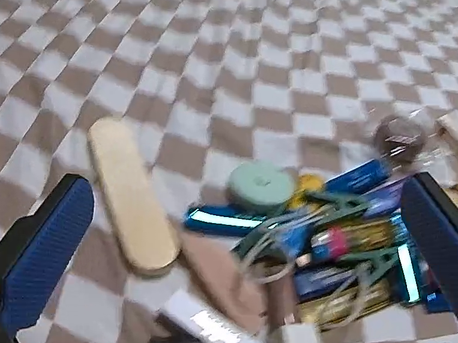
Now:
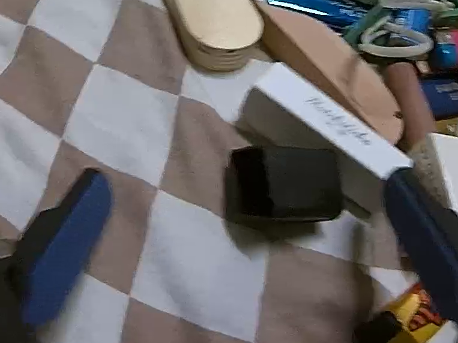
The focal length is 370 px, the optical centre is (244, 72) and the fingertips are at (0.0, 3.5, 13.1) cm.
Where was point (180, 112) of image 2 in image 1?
[124, 308]
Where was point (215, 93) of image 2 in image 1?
[146, 295]
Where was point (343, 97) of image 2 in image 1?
[227, 304]
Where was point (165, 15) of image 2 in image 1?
[112, 237]
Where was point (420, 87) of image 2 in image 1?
[291, 284]
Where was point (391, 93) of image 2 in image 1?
[264, 296]
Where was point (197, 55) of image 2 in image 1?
[134, 269]
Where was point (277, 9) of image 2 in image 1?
[191, 229]
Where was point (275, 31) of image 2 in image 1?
[187, 251]
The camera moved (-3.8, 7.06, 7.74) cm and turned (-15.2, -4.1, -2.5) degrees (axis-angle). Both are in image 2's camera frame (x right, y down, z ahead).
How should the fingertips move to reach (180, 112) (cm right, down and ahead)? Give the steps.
Same point in image 1: (124, 308)
Lens distortion: too large to triangulate
Estimated depth: about 13.9 cm
Right of the camera = (x - centre x) * depth / focal length = (180 - 244) * 13.9 / 370 = -2.4 cm
Down from the camera = (y - centre y) * depth / focal length = (112 - 72) * 13.9 / 370 = 1.5 cm
Offset = (right, down, depth) - fingertips = (-2.4, 1.5, 13.9) - (0.0, 3.5, 13.1) = (-2.4, -2.0, 0.8) cm
Between the fingers? maybe
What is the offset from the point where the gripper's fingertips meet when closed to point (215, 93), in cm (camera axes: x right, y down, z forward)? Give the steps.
Same point in image 1: (146, 295)
Lens distortion: too large to triangulate
Estimated depth: about 14.7 cm
Right of the camera = (x - centre x) * depth / focal length = (215 - 244) * 14.7 / 370 = -1.2 cm
Down from the camera = (y - centre y) * depth / focal length = (93 - 72) * 14.7 / 370 = 0.8 cm
Offset = (right, down, depth) - fingertips = (-1.2, 0.8, 14.7) - (0.0, 3.5, 13.1) = (-1.2, -2.7, 1.6) cm
Between the fingers? no
